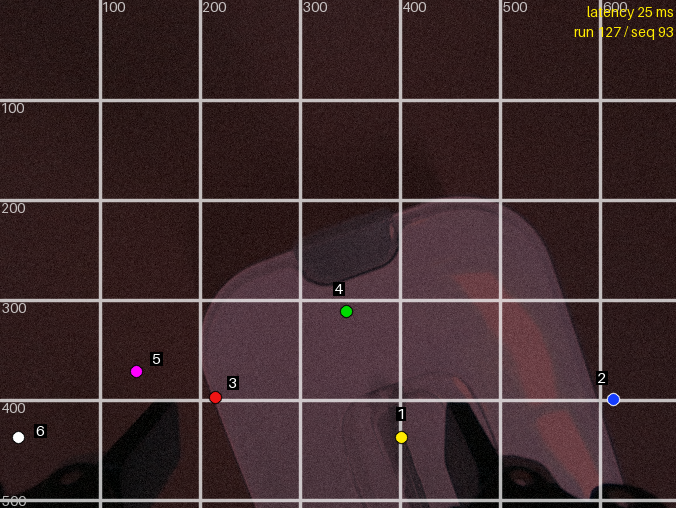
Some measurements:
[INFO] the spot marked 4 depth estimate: 286 millimeters
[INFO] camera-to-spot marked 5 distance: 452 millimeters
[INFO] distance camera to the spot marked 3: 296 millimeters
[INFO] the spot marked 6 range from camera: 462 millimeters
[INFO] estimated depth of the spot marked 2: 444 millimeters
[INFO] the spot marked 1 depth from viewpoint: 293 millimeters
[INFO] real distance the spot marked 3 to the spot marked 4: 103 millimeters
